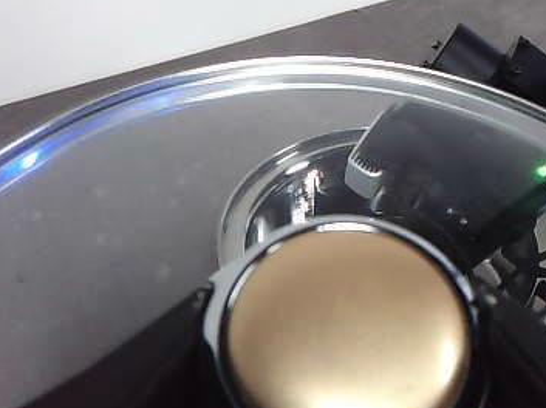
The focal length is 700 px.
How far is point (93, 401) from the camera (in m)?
0.087
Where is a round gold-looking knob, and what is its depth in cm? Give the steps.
Location: (348, 329)
Edges: (226, 343), (469, 343)
Size in the image = 469 - 226 = 243 px
Physical size ≈ 3.5 cm
Distance = focal length × physical size / size in the image = 700 × 3.5 / 243 = 10.1 cm
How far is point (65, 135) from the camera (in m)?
0.187
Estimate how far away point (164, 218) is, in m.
0.186
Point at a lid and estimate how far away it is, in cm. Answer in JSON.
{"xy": [70, 240], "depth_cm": 17.7}
